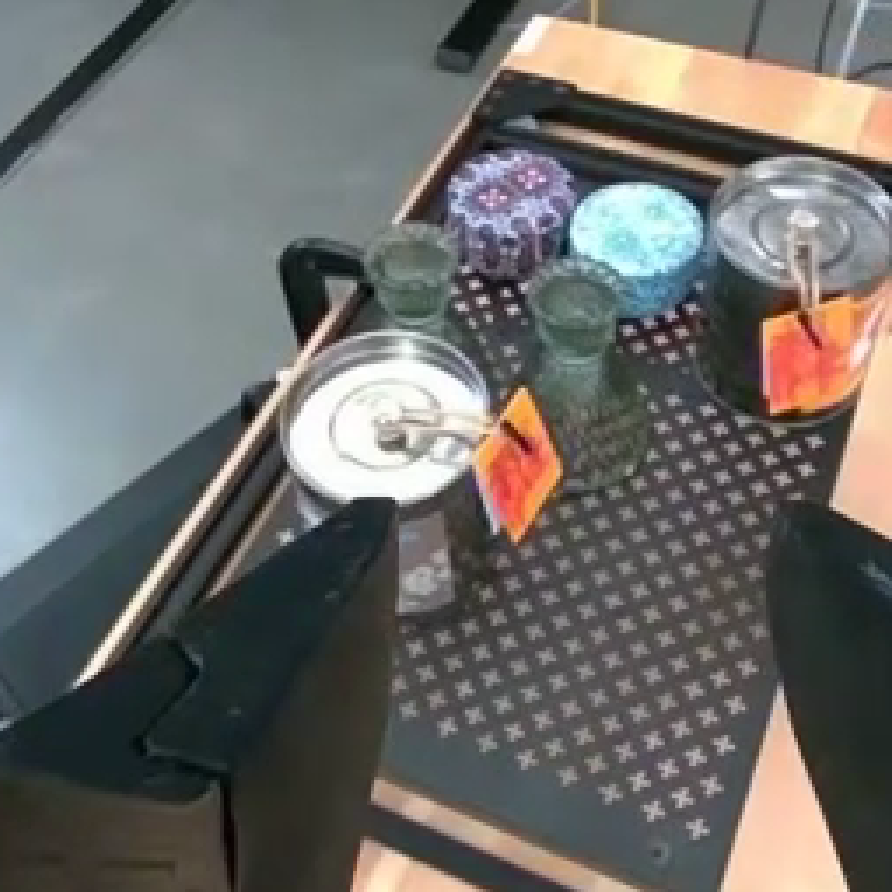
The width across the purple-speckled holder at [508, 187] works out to 5.6 centimetres.
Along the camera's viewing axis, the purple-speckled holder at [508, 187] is 54.9 centimetres out.
